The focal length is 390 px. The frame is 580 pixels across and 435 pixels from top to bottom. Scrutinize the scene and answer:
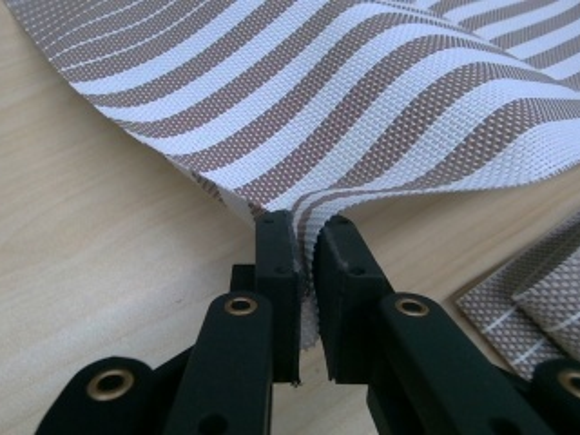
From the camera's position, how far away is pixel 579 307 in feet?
0.408

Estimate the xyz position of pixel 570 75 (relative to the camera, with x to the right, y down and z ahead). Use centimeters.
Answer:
(16.1, -8.2, 23.6)

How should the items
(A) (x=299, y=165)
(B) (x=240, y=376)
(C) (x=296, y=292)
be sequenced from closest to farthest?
(B) (x=240, y=376) → (C) (x=296, y=292) → (A) (x=299, y=165)

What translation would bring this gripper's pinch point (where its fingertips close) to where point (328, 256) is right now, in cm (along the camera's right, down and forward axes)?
(0.6, 0.1, -2.4)

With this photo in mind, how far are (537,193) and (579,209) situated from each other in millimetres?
18

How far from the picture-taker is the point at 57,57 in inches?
7.97

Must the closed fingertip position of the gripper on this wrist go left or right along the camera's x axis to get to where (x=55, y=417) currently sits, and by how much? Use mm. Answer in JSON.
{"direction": "left", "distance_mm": 34}

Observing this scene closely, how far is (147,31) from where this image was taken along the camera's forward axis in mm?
213

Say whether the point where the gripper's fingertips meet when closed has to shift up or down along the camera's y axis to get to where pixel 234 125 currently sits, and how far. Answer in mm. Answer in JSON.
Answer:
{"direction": "up", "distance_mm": 50}

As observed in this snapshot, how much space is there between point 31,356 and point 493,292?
16.5 cm

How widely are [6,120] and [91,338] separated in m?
0.123

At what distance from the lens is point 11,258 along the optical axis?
148 millimetres

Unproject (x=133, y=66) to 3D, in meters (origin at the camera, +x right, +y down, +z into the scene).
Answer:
(-0.082, -0.079, 0.200)

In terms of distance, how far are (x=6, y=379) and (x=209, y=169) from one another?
106 mm

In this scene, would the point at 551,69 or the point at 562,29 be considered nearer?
the point at 551,69

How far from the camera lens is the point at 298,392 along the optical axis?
133mm

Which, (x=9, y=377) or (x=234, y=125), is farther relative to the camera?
(x=234, y=125)

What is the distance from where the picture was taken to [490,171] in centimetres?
14.6

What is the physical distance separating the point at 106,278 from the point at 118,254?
10 millimetres

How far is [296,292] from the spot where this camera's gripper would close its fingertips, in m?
0.035

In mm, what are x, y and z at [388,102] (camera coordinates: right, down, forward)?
(41, -48, 166)

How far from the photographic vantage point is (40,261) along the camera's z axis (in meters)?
0.148

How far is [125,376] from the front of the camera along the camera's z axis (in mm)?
59

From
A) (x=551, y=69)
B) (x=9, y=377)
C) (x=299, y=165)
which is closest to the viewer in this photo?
(x=9, y=377)

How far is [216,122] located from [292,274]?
124 mm

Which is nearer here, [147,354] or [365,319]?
[365,319]

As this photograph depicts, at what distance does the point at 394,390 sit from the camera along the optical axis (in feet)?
0.237
